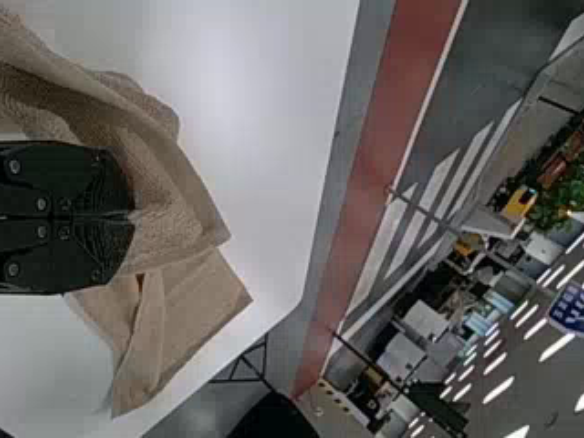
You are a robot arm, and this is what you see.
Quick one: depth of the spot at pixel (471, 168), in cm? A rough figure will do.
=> Approximately 602 cm.
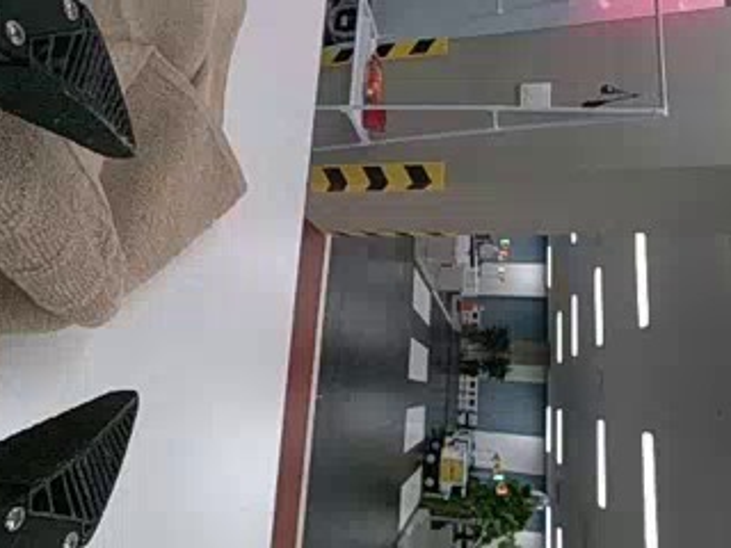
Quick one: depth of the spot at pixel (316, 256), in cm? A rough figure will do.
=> Approximately 299 cm.
